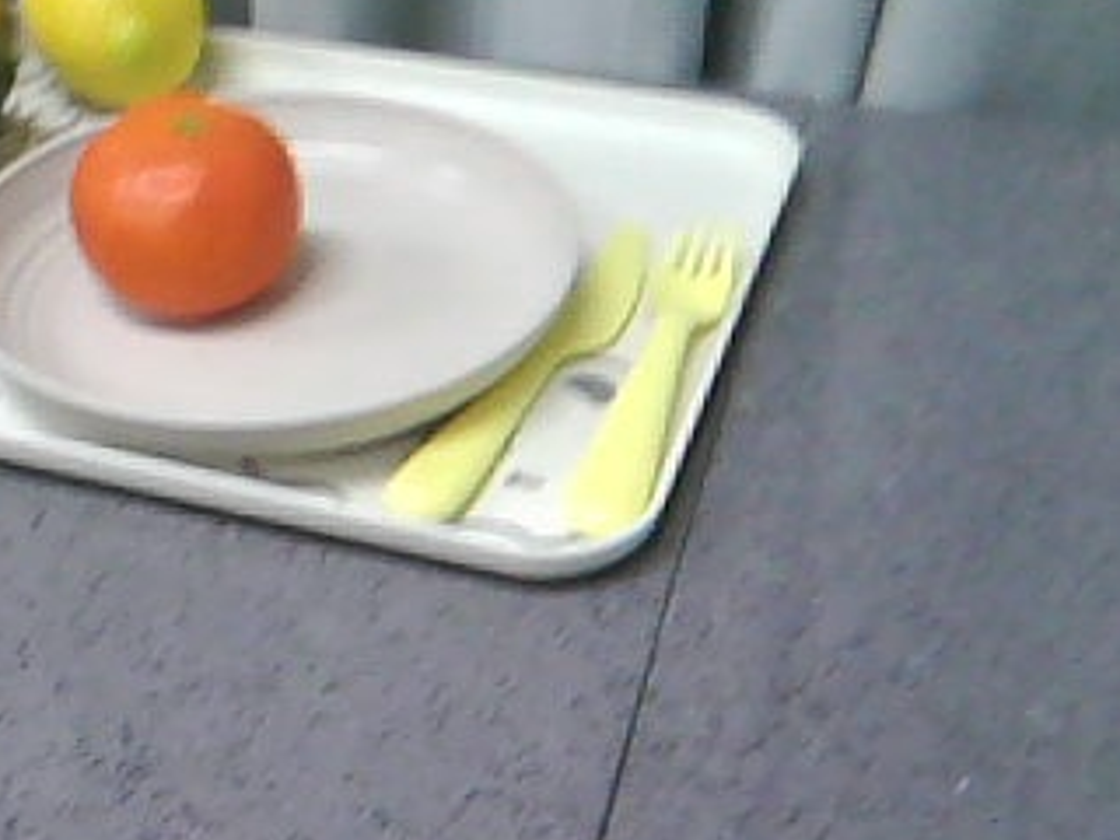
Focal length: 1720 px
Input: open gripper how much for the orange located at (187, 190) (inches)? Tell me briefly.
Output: Roughly 2.6in.
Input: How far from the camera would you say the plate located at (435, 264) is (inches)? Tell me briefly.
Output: Around 22.9in.
